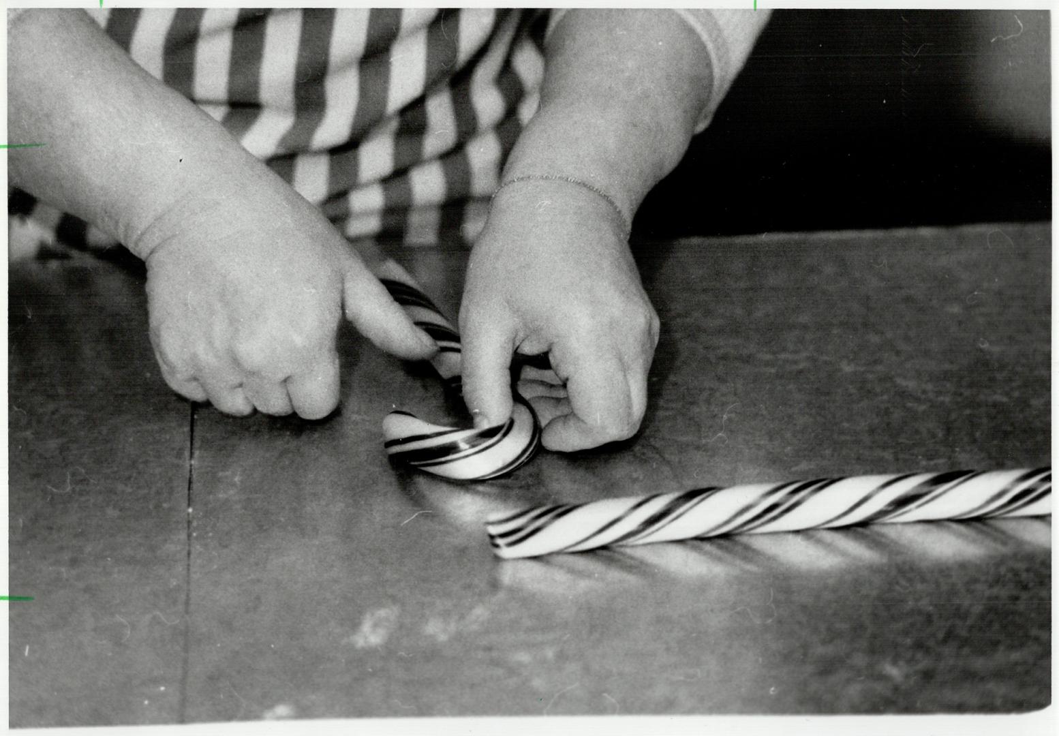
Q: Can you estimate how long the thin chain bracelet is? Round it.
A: 7 cm
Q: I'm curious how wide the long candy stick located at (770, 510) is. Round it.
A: 2 cm
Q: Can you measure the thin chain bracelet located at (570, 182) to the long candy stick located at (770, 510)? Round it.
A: 20 cm
